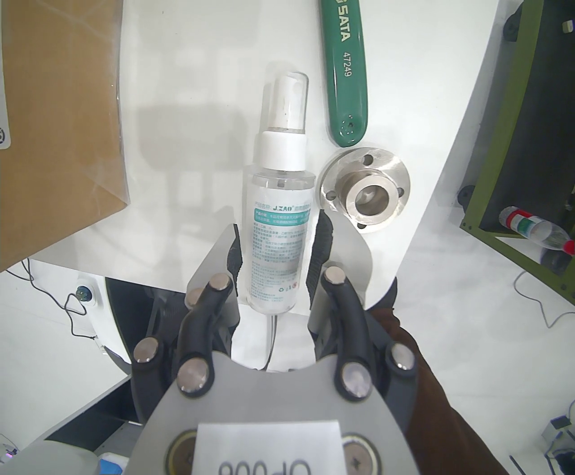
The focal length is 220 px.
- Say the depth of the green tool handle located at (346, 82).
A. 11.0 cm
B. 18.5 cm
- A
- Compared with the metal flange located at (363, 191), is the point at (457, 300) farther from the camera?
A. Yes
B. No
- A
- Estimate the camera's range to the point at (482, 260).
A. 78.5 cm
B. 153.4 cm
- A
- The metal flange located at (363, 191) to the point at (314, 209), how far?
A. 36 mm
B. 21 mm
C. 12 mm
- A
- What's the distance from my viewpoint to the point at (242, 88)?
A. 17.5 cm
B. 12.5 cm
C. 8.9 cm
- B
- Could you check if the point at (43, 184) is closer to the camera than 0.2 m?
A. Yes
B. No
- A
